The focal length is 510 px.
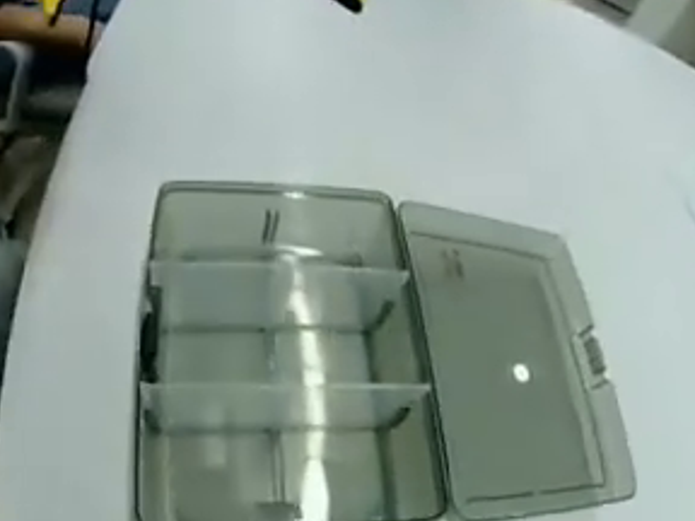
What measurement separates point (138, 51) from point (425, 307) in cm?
32.7

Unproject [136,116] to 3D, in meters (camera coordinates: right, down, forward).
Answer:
(-0.145, -0.109, 0.333)

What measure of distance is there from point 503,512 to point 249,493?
0.110 m

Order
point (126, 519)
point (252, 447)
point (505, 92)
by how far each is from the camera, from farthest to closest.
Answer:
point (505, 92), point (252, 447), point (126, 519)

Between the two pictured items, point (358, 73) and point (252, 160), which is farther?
point (358, 73)

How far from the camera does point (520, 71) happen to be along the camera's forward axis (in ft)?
1.688

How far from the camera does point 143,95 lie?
1.147 feet

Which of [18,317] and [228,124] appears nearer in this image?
[18,317]

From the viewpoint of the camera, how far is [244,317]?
0.253 m

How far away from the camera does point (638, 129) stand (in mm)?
530

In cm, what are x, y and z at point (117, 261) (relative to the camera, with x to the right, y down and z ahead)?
(-12.4, -0.5, 25.9)

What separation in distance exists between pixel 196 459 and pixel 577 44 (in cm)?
72.3

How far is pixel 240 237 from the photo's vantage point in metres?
0.271

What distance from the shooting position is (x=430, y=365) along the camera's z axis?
0.692 feet

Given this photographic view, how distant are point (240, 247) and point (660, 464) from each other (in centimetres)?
28.9

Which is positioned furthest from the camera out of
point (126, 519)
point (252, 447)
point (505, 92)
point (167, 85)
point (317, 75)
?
point (505, 92)

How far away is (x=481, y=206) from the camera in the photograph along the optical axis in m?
0.351

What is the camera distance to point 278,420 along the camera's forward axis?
22.3 centimetres

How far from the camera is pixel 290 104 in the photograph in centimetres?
37.1

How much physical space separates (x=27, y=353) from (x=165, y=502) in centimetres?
10.5

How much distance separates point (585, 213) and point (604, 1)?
15.900 feet

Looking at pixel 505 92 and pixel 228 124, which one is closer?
pixel 228 124

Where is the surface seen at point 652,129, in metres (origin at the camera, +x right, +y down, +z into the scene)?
(0.375, -0.191, 0.550)
